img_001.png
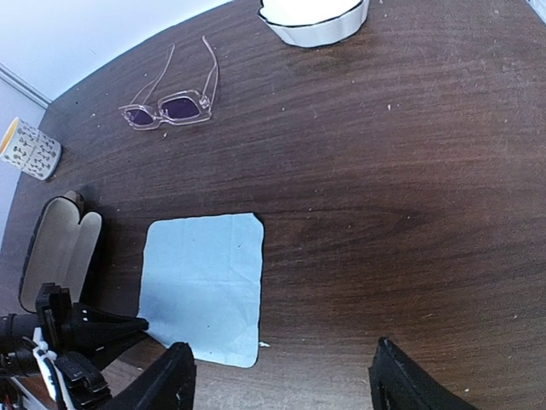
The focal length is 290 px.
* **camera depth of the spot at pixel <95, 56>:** 552 millimeters
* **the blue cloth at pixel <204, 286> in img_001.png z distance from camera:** 249 millimeters
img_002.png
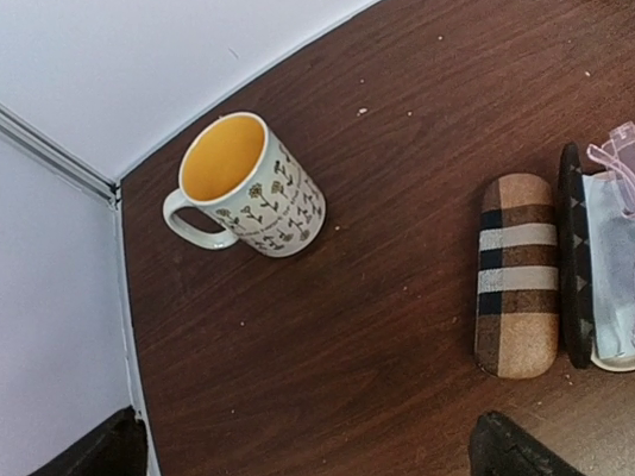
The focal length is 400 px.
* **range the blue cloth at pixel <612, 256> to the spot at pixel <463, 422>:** 167 millimeters
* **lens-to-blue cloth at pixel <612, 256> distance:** 242 millimeters
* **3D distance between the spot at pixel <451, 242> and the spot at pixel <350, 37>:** 325 millimeters
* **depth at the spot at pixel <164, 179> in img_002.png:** 533 millimeters
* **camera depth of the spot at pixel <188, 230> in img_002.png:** 371 millimeters
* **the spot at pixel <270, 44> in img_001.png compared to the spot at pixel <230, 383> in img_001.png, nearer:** The spot at pixel <230, 383> in img_001.png
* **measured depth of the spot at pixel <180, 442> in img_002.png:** 354 millimeters
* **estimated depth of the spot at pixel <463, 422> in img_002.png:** 266 millimeters
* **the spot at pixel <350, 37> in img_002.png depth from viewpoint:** 492 millimeters
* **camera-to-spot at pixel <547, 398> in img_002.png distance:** 246 millimeters
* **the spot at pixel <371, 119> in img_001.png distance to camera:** 248 millimeters
